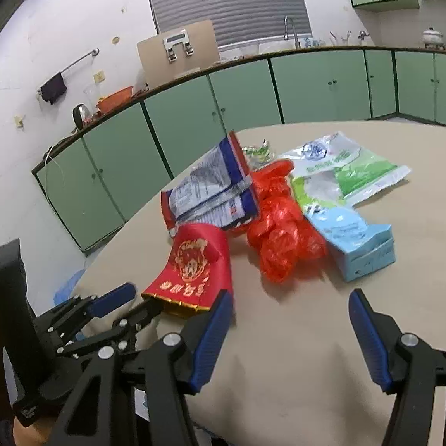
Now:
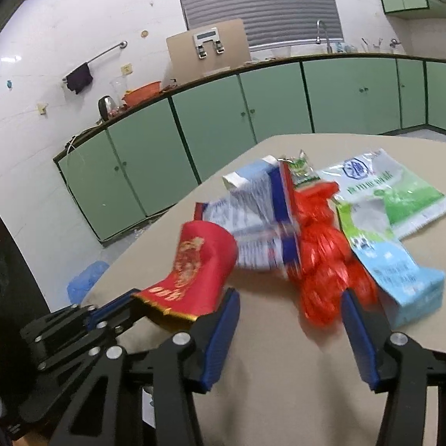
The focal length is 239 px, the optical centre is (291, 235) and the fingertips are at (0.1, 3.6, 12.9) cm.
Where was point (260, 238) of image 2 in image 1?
[222, 202]
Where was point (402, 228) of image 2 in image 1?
[355, 197]
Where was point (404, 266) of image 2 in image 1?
[356, 226]
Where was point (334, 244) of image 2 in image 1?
[286, 210]
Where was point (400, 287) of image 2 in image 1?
[350, 242]
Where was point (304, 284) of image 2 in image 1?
[261, 246]
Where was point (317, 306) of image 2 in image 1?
[272, 263]
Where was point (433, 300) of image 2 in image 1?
[384, 252]
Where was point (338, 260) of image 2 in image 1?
[290, 222]
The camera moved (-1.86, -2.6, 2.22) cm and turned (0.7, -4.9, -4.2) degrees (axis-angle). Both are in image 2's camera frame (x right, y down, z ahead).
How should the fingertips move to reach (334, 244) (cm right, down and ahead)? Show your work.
Match in image 1: (286, 210)
Lens distortion: small
Without the rotation = (286, 210) rotated by (-0.7, 4.9, 4.2) degrees = (308, 213)
Parallax in y = 213 − 244 = -31 px
Pixels from centre = 213 − 235 = -22 px
Depth = (focal length × move down − pixels from centre × move ahead) / parallax = (239 × (-2.6) − (-22) × 2.22) / (-31) = (-621.4 − (-48.84)) / (-31) = -572.56 / (-31) = 18.5 cm
Right of the camera = (x − centre x) × depth / focal length = (334 − 291) × 18.5 / 239 = 3.3 cm
Down from the camera = (y − centre y) × depth / focal length = (244 − 235) × 18.5 / 239 = 0.7 cm
From the fingertips = (right, down, depth) − fingertips = (3.3, 0.7, 18.5) − (0.1, 3.6, 12.9) = (3.2, -2.9, 5.6) cm
If I closed now, would that point be between the fingertips? no
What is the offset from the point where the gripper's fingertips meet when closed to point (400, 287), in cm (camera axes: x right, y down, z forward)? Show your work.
Match in image 1: (350, 242)
Lens distortion: too large to triangulate
Depth ≈ 14.9 cm
Right of the camera ≈ 7.5 cm
Down from the camera ≈ 3.5 cm
From the fingertips = (right, down, depth) − fingertips = (7.5, 3.5, 14.9) − (0.1, 3.6, 12.9) = (7.4, -0.1, 2.0) cm
If I closed now, would that point be between the fingertips? no
